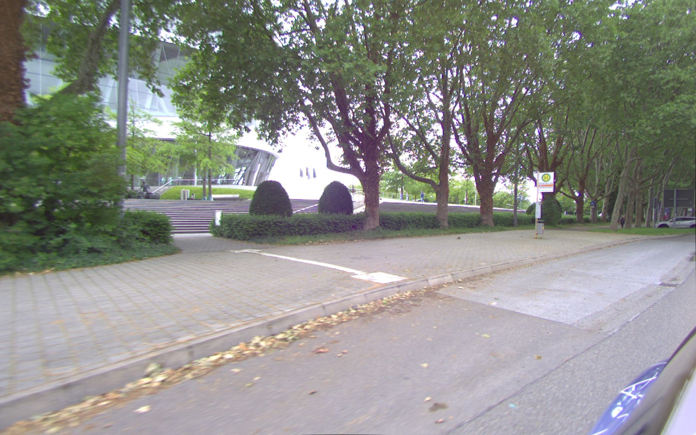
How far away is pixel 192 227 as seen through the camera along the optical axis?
21192mm

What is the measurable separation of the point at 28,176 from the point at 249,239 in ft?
24.5

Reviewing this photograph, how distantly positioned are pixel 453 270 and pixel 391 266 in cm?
140

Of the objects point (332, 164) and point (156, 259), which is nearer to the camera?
point (156, 259)

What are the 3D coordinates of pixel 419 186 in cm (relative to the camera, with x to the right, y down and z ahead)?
(1483, -508, 6992)

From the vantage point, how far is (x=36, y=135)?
28.4ft

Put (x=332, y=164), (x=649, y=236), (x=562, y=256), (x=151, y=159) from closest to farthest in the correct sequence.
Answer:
(x=562, y=256) < (x=332, y=164) < (x=649, y=236) < (x=151, y=159)

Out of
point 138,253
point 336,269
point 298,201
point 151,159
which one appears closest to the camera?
point 336,269

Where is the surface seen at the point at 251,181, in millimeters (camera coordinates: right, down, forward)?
(-19834, -6704, 77705)

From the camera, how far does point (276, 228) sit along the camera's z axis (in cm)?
1525

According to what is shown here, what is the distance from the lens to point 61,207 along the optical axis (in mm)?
8997

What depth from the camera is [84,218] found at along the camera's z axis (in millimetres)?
8852

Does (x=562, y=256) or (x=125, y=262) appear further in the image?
(x=562, y=256)

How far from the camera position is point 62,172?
10.2m

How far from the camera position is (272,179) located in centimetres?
1689

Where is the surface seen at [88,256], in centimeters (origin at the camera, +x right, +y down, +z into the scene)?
(-573, 94, 810)

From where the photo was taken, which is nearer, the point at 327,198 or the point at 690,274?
the point at 690,274

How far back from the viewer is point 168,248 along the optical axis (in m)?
10.5

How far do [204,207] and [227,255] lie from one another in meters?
18.1

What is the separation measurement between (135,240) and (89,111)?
3404mm

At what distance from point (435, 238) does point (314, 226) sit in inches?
223

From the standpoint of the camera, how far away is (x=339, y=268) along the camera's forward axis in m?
7.91

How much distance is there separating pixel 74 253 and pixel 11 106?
14.0ft
